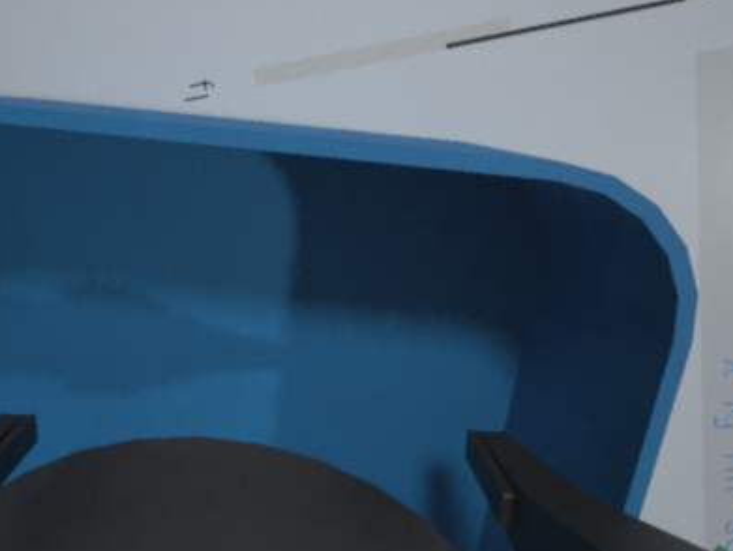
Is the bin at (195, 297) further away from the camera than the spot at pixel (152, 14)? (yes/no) Yes.
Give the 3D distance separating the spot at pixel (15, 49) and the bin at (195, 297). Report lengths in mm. ~86 mm.
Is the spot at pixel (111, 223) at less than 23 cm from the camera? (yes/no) Yes.
